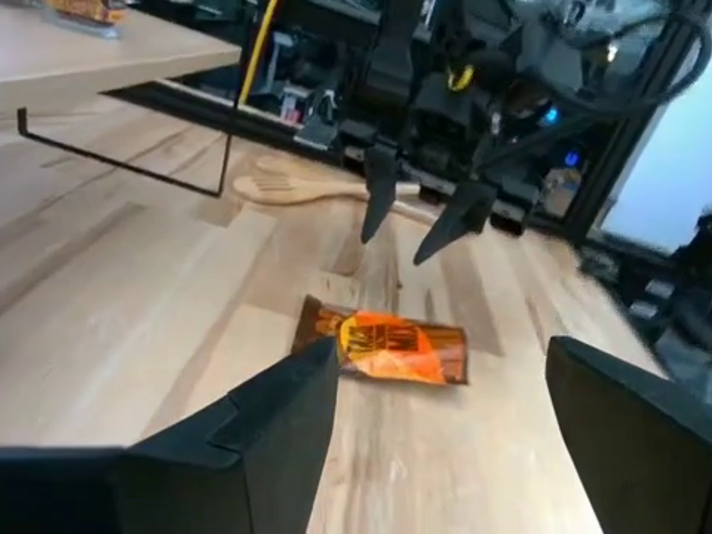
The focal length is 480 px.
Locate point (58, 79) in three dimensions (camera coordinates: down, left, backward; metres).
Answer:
(-0.083, 0.131, -0.220)

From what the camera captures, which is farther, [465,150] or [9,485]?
[465,150]

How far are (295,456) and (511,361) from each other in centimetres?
35.4

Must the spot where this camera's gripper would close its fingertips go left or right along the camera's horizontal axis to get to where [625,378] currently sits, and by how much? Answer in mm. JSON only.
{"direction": "right", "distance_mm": 26}

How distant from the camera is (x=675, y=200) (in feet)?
9.253

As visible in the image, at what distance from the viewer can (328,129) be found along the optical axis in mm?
778

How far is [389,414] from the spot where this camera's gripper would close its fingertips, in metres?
0.208

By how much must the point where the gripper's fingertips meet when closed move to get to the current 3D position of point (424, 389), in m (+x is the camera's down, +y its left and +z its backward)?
(0.066, -0.031, -0.227)

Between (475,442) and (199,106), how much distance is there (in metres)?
0.621

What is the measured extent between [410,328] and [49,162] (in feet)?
1.221

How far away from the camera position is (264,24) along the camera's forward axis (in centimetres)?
101.4

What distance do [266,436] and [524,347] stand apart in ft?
1.305

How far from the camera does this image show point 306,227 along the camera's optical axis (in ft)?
1.663

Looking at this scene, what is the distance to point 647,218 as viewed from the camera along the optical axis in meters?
2.914

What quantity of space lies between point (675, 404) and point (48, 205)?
45.2 cm

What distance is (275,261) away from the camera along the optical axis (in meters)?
0.428

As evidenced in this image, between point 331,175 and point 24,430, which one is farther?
point 331,175

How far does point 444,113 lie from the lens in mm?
368

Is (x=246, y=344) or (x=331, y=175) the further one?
(x=331, y=175)

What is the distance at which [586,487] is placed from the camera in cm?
8.3

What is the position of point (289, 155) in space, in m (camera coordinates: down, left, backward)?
(-0.159, 0.093, -0.691)

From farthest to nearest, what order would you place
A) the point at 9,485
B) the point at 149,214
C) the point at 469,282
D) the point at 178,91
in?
the point at 178,91 > the point at 469,282 > the point at 149,214 > the point at 9,485

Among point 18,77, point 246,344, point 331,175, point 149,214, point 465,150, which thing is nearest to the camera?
point 18,77

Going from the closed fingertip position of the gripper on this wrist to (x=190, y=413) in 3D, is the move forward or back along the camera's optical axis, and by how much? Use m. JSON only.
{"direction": "forward", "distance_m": 0.155}

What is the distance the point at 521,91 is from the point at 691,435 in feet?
1.150

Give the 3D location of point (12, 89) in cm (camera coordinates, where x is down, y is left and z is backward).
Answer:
(-6.9, 13.4, -19.6)

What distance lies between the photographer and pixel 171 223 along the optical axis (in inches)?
17.02
